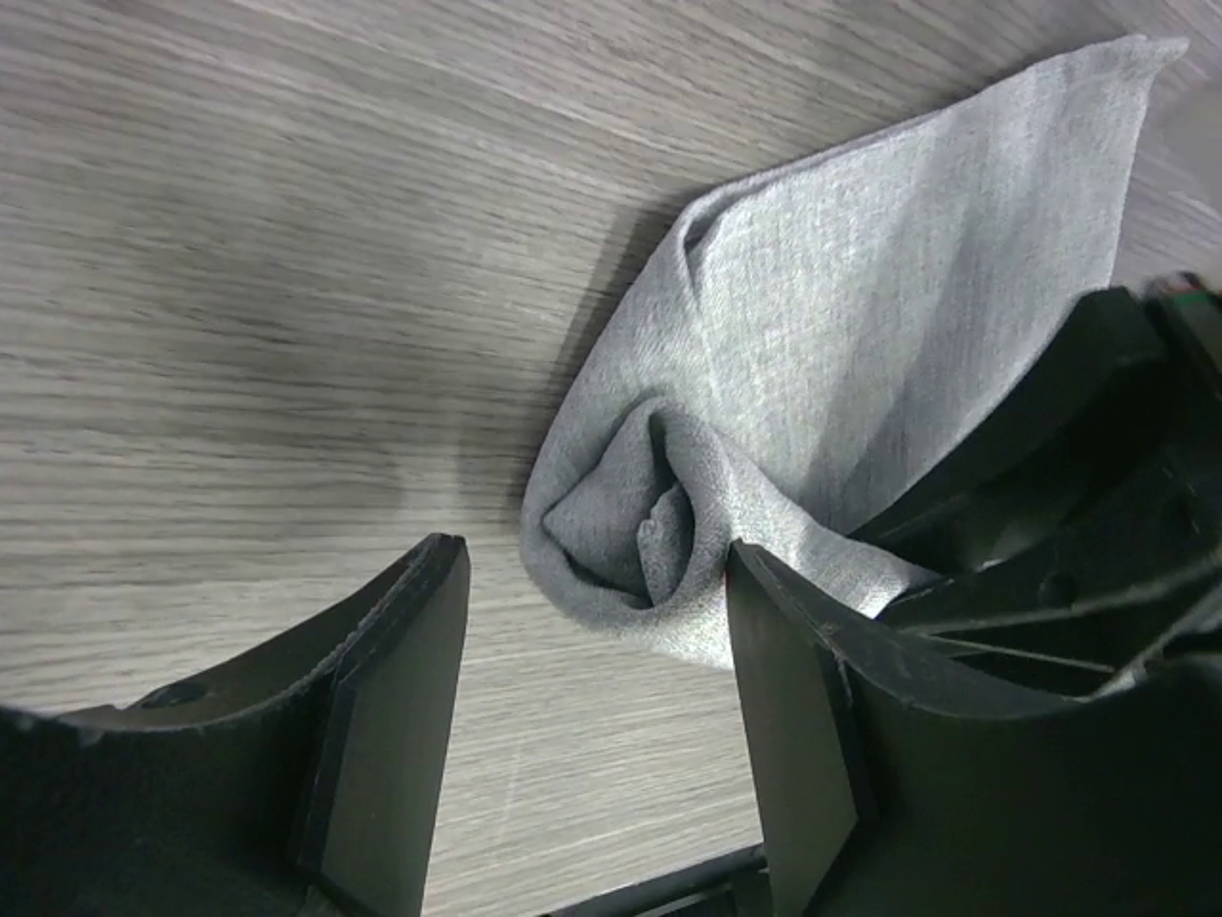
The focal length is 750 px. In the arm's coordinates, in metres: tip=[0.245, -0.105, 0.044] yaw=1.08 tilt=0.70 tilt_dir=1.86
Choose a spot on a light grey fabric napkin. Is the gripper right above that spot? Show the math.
Light grey fabric napkin: pixel (846, 304)
Spot straight below the gripper: (532, 499)
Offset right in the image ~ 0.097 m
Offset up in the image ~ 0.033 m
Image right, in the arm's axes = (cos(yaw), sin(yaw)) = (cos(1.08), sin(1.08)) = (0.471, 0.882)
Image up, in the arm's axes = (-sin(yaw), cos(yaw)) = (-0.882, 0.471)
Move = offset right * image right + offset up * image up = 0.097 * (0.471, 0.882) + 0.033 * (-0.882, 0.471) = (0.017, 0.101) m
Goal = tip + move = (0.245, -0.105) + (0.017, 0.101) = (0.262, -0.004) m
Distance to move = sqrt(0.017**2 + 0.101**2) = 0.102 m
Lined up (within 0.02 m)? 0.102 >= 0.02, so no
